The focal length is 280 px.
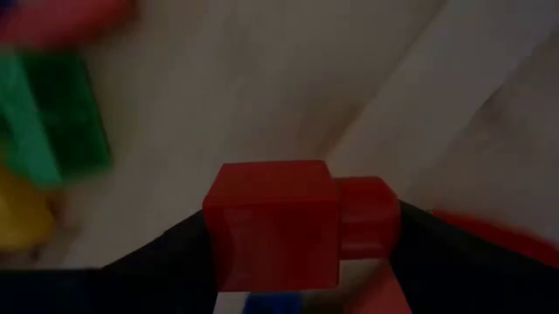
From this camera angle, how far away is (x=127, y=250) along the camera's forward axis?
0.601 ft

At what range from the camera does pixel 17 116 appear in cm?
13.6

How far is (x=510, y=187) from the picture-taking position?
6.07 inches

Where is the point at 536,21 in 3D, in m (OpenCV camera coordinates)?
(0.123, -0.067, 0.136)

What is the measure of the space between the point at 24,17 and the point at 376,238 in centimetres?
19.2

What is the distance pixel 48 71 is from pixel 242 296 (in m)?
0.17

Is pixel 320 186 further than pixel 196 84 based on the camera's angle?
No

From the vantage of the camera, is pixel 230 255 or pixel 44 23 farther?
pixel 44 23

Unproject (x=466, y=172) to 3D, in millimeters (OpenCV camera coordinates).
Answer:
(102, 7, 154)

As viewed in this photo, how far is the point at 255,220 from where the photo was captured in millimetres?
77

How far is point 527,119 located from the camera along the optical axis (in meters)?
0.15

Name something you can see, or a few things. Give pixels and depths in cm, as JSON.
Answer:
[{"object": "red block", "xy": [275, 221], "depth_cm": 7.8}]

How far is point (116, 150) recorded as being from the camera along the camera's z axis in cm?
16.8

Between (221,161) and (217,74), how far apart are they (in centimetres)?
4.9

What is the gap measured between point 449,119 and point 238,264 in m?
0.13

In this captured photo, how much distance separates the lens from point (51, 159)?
0.14 meters

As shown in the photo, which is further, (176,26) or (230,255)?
(176,26)

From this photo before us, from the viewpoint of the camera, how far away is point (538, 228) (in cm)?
15.8
